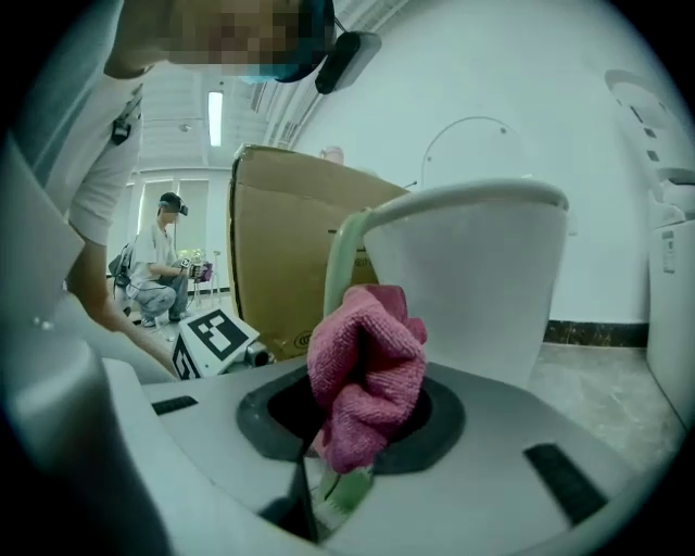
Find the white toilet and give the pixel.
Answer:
(478,272)

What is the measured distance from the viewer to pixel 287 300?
361mm

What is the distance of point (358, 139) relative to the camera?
3.701ft

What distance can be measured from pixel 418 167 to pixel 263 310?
99.1cm

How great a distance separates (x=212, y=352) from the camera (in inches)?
4.84

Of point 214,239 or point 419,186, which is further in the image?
point 214,239

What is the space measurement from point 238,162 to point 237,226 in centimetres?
15.3

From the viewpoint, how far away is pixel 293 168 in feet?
1.17

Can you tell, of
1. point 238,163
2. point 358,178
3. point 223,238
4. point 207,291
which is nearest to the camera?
point 238,163

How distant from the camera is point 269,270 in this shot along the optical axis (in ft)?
1.11

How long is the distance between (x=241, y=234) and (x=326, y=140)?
1880 millimetres

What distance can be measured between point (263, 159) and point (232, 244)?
21.3 centimetres

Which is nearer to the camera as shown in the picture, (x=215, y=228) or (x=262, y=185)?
(x=262, y=185)

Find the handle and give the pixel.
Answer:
(340, 260)

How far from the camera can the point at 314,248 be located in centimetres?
40.1

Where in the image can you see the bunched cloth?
(365, 364)

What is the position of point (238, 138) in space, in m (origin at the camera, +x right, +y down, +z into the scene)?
(-2.190, -2.662, 2.272)

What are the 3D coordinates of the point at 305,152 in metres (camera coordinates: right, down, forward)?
(-0.646, -1.757, 1.999)

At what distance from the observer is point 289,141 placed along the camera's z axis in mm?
2377

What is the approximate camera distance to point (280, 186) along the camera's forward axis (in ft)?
1.13
